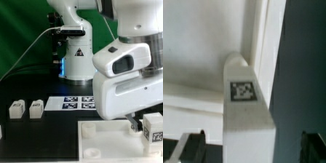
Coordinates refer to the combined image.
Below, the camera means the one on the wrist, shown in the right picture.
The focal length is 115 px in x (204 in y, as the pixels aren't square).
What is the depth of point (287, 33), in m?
0.175
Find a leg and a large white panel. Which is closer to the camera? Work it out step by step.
Leg: pixel (244, 109), depth ≈ 7.6 cm
Large white panel: pixel (199, 51), depth ≈ 14.8 cm
Compare the depths: 7.6 < 14.8
Closer: leg
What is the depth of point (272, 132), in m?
0.068
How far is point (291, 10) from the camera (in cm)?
17.1
